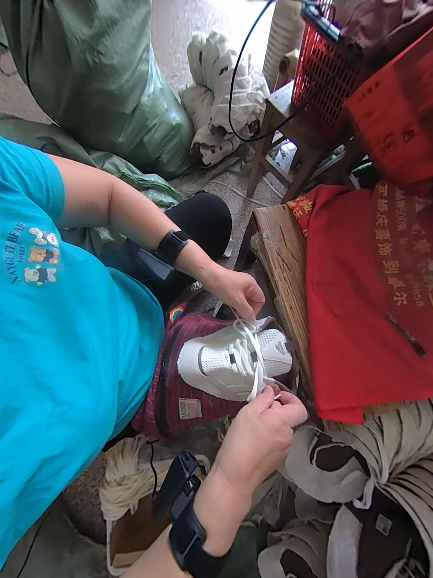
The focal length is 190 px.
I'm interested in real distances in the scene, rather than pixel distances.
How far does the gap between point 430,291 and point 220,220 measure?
445 mm

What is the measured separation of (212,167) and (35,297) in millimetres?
995

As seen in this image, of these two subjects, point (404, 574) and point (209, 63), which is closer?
point (404, 574)

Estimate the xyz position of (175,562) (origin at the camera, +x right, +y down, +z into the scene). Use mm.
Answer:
(-41, 270, 189)

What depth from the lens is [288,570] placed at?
51.8 centimetres

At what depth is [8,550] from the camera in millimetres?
149

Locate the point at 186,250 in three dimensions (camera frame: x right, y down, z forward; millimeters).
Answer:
(-49, -65, 318)

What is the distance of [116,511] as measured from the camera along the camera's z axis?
1.715 feet

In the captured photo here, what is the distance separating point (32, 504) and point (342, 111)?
0.77 metres

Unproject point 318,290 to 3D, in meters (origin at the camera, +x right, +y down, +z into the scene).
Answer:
(0.182, 0.001, 0.343)

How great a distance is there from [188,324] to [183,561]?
31.7cm

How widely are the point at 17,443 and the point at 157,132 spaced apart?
3.208ft

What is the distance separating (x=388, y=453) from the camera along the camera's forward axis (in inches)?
14.52

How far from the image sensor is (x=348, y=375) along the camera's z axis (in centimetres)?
31.7

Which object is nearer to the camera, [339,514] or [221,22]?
[339,514]

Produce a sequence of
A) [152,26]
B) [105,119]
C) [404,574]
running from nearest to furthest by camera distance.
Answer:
1. [404,574]
2. [105,119]
3. [152,26]

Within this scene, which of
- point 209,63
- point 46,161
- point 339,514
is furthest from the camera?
point 209,63

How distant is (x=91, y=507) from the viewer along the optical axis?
25.23 inches

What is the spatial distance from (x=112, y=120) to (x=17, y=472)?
0.90 meters

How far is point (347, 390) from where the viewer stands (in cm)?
30.9

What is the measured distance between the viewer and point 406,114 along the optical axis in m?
0.31

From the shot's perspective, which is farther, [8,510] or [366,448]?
[366,448]

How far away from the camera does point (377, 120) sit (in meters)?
0.35
